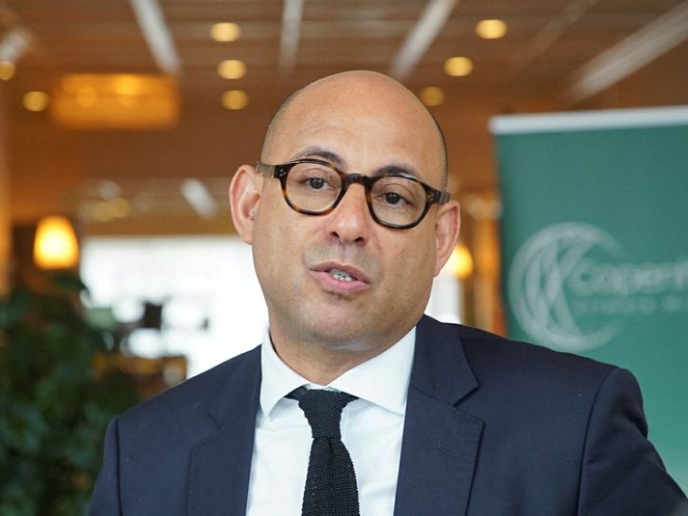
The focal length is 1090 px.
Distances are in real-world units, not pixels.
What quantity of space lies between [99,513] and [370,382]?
0.48 meters

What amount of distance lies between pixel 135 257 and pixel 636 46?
42.6 feet

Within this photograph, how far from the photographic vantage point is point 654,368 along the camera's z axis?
9.21ft

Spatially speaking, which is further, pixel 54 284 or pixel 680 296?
pixel 54 284

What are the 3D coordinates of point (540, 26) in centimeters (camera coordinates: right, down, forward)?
(143, -169, 797)

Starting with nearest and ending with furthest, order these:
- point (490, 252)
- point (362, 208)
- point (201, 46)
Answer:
point (362, 208)
point (201, 46)
point (490, 252)

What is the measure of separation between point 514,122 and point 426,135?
1278 mm

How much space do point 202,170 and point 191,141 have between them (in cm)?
33

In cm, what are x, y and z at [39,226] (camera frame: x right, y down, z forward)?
(-300, -31, 1068)

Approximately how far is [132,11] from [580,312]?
209 inches

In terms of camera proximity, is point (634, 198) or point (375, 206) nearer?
point (375, 206)

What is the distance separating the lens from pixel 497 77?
9.86 m

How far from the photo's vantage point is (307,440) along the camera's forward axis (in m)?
1.63

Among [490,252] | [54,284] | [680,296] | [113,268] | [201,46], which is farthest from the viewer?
[113,268]

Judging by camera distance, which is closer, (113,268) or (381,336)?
(381,336)

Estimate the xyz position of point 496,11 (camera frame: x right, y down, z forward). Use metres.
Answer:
(1.04, -1.69, 7.48)

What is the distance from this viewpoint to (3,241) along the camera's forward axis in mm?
8501

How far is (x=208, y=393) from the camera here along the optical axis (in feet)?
5.85

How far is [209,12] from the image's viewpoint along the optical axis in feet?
24.5

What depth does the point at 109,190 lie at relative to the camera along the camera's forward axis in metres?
13.0

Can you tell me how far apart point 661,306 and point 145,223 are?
54.6 feet

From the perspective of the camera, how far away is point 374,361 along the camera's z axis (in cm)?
162

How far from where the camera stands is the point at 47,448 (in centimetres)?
401
